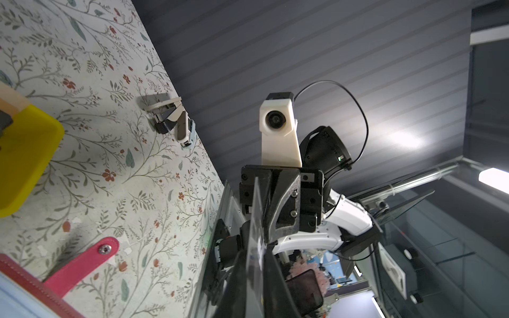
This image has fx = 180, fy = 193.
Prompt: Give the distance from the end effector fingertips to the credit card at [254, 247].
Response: Estimated at 1.2 centimeters.

